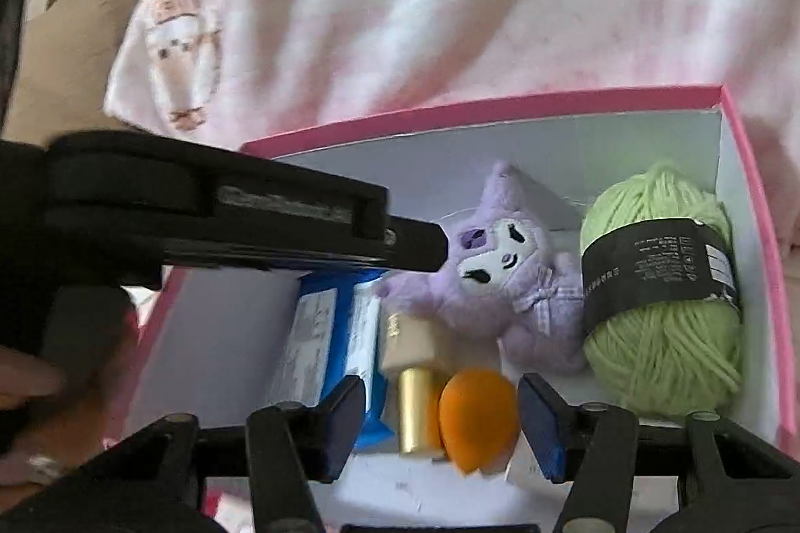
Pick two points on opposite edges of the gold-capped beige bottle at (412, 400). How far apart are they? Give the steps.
Actual size ≈ 7.2 cm
Edges: (407, 454), (421, 318)
Size in the image = √((421 − 407)² + (454 − 318)²) = 137 px
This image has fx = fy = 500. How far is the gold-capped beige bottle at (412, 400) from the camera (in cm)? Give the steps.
Distance = focal length × actual size / size in the image = 500 × 7.2 / 137 = 26.3 cm
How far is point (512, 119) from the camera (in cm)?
24.4
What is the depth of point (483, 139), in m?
0.259
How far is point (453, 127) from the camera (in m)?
0.257
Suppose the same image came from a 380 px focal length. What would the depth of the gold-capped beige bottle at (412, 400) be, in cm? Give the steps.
Distance = focal length × actual size / size in the image = 380 × 7.2 / 137 = 20.0 cm
